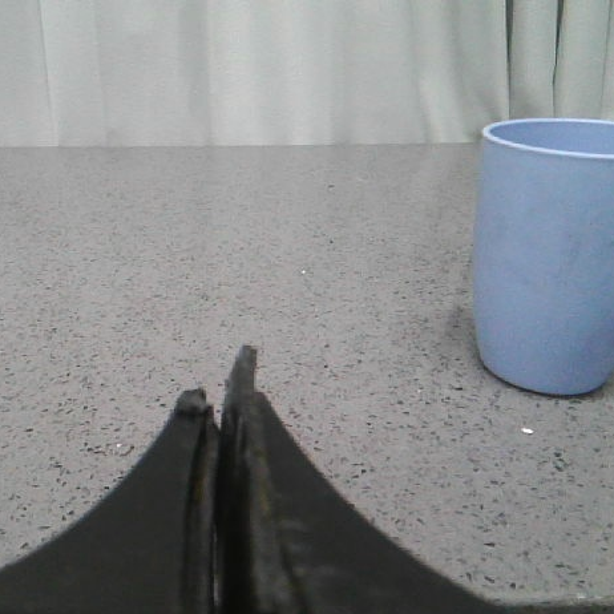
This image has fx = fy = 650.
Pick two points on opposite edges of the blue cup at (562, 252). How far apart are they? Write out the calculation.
Real size: about 12.1 cm
Edges: (562, 118), (562, 395)
Apparent size = 395 - 118 = 277 px
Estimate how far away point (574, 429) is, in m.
0.26
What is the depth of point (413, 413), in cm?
26.9
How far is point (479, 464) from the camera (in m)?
0.24
